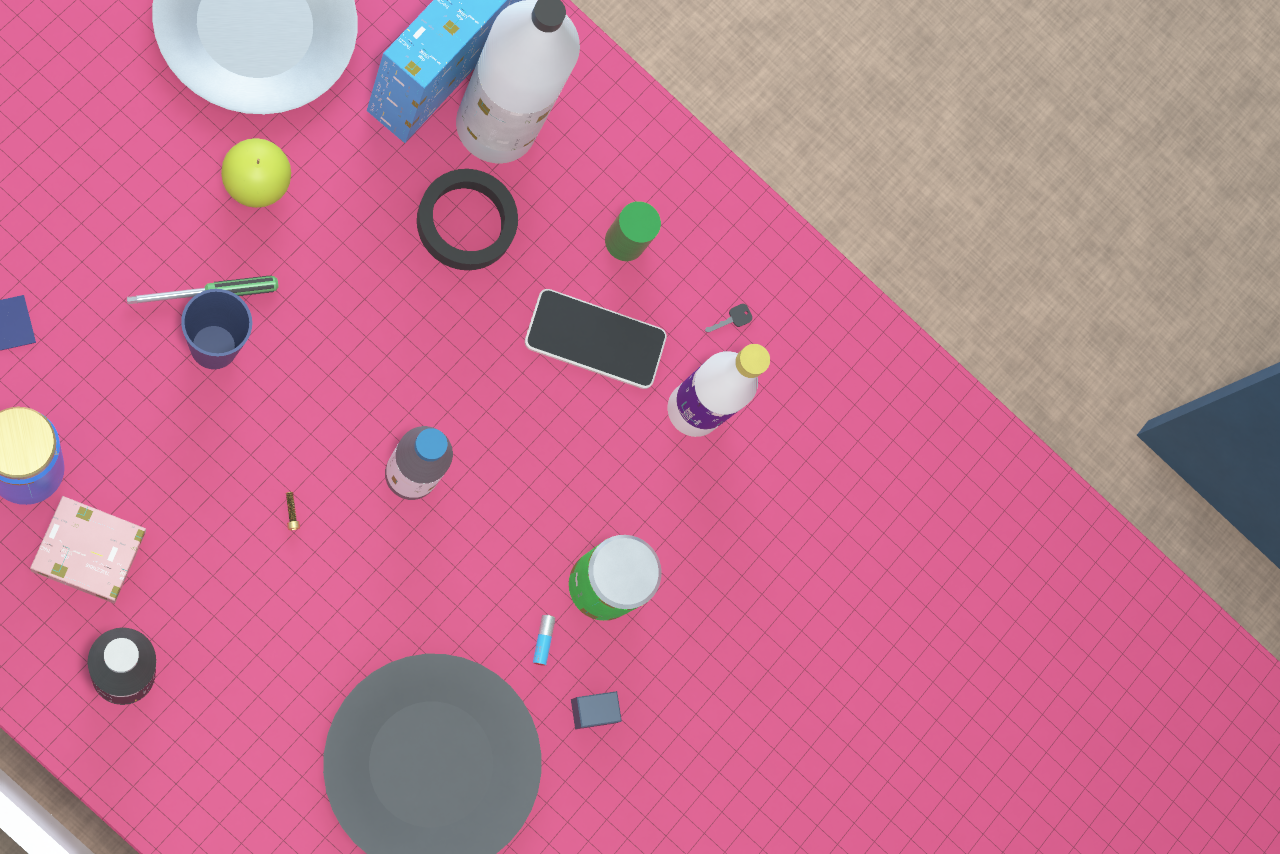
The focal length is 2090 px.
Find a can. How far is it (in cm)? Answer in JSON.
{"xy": [615, 577], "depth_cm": 205.0}
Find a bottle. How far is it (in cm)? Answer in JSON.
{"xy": [418, 462], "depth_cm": 200.3}
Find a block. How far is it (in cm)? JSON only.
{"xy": [596, 710], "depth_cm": 209.6}
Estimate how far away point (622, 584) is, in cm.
205.1
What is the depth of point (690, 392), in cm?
212.0
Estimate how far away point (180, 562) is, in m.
2.067
